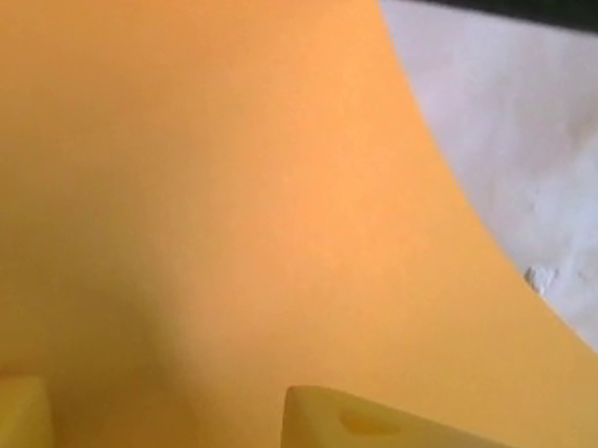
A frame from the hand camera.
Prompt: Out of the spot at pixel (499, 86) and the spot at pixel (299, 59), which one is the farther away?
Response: the spot at pixel (499, 86)

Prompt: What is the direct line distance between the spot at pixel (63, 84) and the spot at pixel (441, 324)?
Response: 0.08 m

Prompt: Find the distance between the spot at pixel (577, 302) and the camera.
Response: 0.16 m

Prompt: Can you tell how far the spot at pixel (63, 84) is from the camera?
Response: 0.08 m

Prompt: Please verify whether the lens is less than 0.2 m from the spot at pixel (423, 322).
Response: yes

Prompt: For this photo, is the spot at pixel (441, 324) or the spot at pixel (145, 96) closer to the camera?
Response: the spot at pixel (145, 96)

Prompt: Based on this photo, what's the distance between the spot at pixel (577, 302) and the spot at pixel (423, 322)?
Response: 0.04 m

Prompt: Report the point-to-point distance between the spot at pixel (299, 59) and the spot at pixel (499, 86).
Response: 0.05 m

